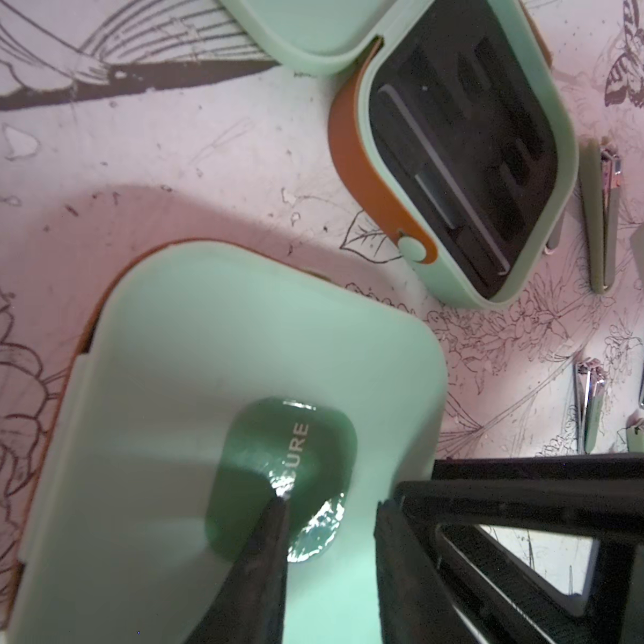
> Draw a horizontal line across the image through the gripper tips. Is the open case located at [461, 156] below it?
no
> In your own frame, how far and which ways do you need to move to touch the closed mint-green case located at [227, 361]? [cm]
2.5 left, then 4.0 up, then 1.0 forward
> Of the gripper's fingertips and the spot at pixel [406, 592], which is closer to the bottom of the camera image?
the spot at pixel [406, 592]
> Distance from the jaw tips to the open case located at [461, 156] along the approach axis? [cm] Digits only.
9.3
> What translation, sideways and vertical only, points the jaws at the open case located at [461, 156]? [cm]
5.1 right, then 7.6 up
